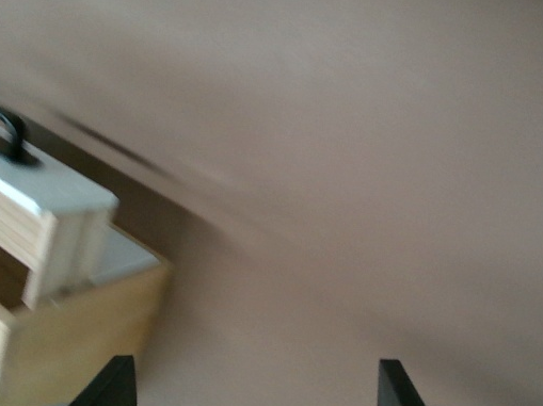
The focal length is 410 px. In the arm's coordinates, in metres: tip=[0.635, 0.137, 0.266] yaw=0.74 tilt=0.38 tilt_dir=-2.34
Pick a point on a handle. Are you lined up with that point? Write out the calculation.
Handle: at (18, 135)
Spot straight below the gripper: (372, 242)
Error right in the picture ≈ -0.314 m
Error up in the picture ≈ 0.109 m
Picture right, in the arm's axes = (cos(yaw), sin(yaw)) = (cos(0.74), sin(0.74)) = (0.738, 0.674)
Picture up, in the arm's axes = (-sin(yaw), cos(yaw)) = (-0.674, 0.738)
Move = error right · picture right + error up · picture up = -0.314 · (0.738, 0.674) + 0.109 · (-0.674, 0.738) = (-0.305, -0.131) m
New position = tip + move = (0.635, 0.137) + (-0.305, -0.131) = (0.330, 0.006) m
Length of the move = √((-0.305)² + (-0.131)²) = 0.332 m
Lined up (within 0.02 m)? 0.332 ≥ 0.02, so no
